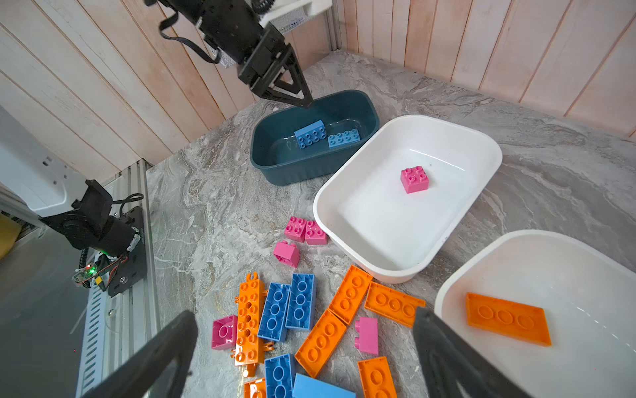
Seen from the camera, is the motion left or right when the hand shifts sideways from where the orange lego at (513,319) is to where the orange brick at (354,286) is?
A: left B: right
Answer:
A
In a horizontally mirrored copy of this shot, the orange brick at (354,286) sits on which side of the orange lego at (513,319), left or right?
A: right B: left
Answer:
A
